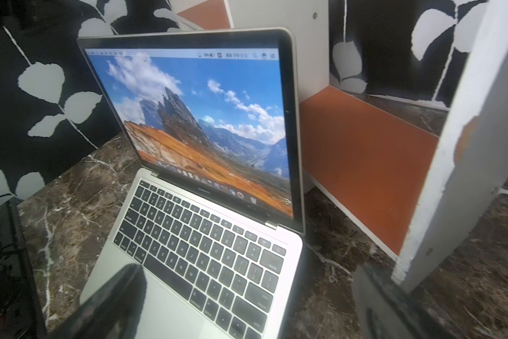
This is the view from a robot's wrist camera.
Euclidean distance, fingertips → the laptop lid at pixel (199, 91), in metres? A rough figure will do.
0.16
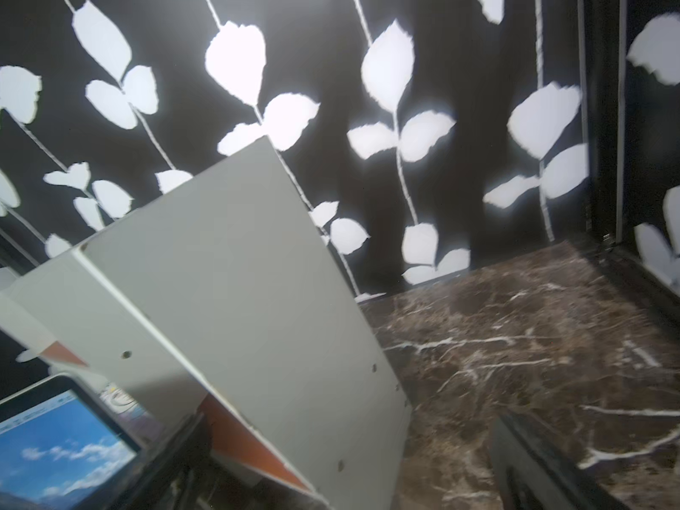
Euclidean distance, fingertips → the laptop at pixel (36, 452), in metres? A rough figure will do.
0.27
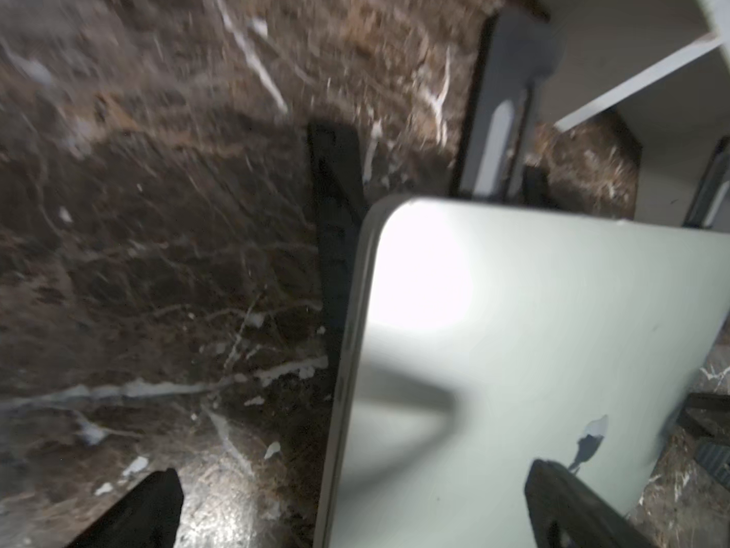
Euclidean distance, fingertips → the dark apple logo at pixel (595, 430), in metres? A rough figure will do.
0.15
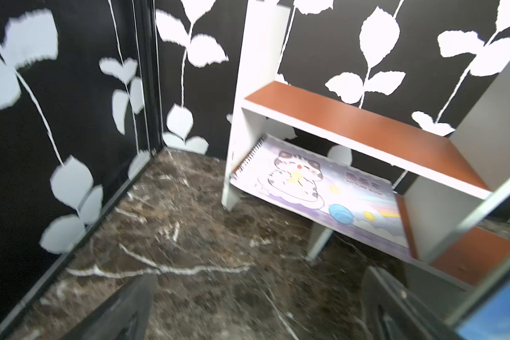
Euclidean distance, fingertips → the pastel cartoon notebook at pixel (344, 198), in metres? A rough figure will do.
0.31
